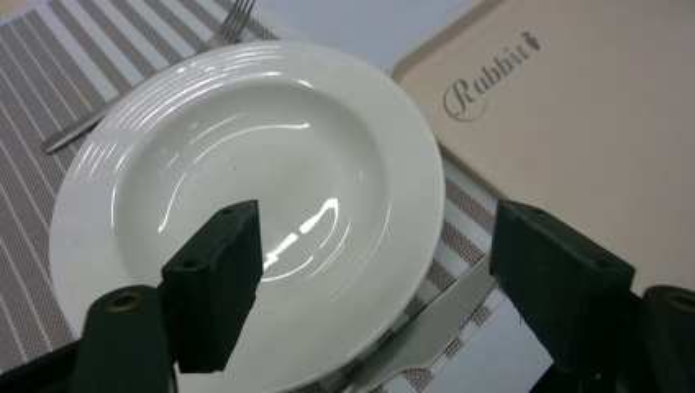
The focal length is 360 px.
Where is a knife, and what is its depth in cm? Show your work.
Pixel: (426, 326)
Opposite edges: (413, 320), (442, 351)
Size in pixels = √((442 − 413)² + (351 − 320)²) = 42 px
Physical size ≈ 2.1 cm
Distance = focal length × physical size ÷ size in pixels = 360 × 2.1 ÷ 42 = 18.0 cm
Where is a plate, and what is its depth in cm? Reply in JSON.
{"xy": [246, 130], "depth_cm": 24.1}
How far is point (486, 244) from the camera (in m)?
0.206
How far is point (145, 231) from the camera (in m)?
0.203
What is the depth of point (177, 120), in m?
0.228
